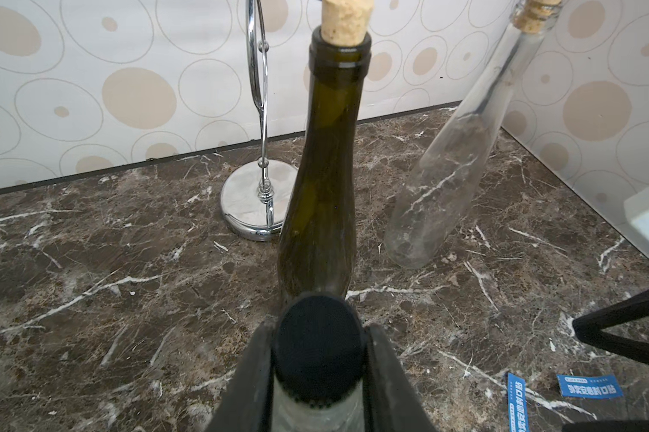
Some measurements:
> How far in front of the tool tip does the corked green bottle near (317, 241) sit along the gripper's axis, ignoring sideways offset? Tell me briefly.
Still 107 mm.
> Right or left: which way to slide the gripper toward the cork near (346, 4)? Tell me briefly.
right
> How far forward of the tool tip is the cork near (346, 4), along the tool axis? Tell me briefly.
67 mm forward.
> Alignment to the black cap near (320, 335), two components please: lateral and vertical. Tell me briefly.
Adjust 1 mm to the right and 14 mm up.
> Measure how far the cork near (346, 4) sits above or below the gripper's centerline in the wrist view. Tell me briefly.
Moving 94 mm up aligns it.
